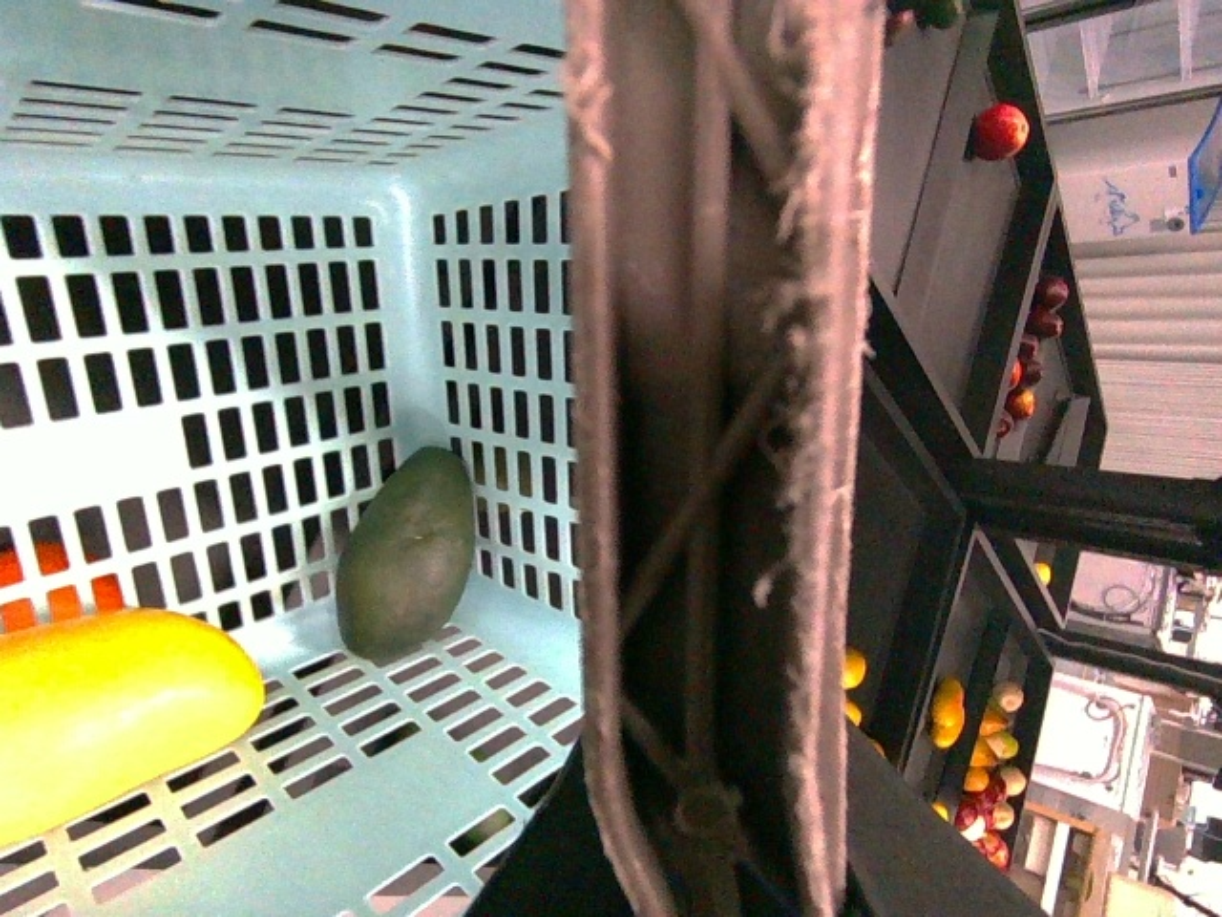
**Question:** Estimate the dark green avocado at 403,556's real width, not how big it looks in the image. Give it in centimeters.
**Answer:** I'd estimate 5.4 cm.

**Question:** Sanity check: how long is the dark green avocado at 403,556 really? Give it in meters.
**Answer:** Somewhere around 0.096 m.

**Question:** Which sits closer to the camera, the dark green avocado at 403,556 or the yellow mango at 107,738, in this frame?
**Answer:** The yellow mango is closest.

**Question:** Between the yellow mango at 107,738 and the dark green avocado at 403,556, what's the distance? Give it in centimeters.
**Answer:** The distance is about 12.0 cm.

